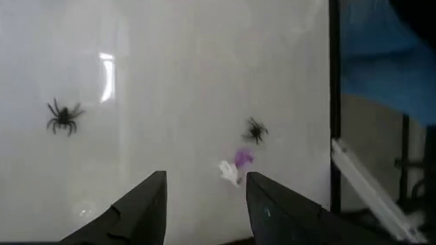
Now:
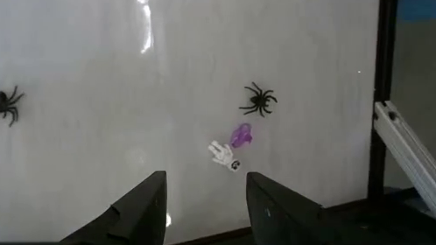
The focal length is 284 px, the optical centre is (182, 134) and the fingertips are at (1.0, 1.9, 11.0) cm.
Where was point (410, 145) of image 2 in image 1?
[359, 170]
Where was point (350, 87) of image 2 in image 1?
[313, 127]
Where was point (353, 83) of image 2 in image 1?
[314, 124]
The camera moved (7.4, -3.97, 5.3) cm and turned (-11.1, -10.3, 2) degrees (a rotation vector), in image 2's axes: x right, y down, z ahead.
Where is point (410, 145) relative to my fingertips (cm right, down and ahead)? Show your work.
In image 1: (359, 170)
Lens distortion: small
Corrected for the turn = (359, 170) rotated by (11.1, 10.3, -2) degrees = (439, 108)
Disparity in y = 108 − 145 = -37 px
Pixels from centre = 108 − 134 = -26 px
Depth = (focal length × move down − pixels from centre × move ahead) ÷ disparity = (284 × (-3.97) − (-26) × 5.3) ÷ (-37) = (-1127.48 − (-137.8)) ÷ (-37) = -989.68 ÷ (-37) = 26.7 cm
Right of the camera ≈ 21.7 cm
Down from the camera ≈ 1.0 cm
From the fingertips = (right, down, depth) − fingertips = (21.7, 1.0, 26.7) − (1.0, 1.9, 11.0) = (20.7, -0.9, 15.7) cm
Would closing now pinch that exact spot? no
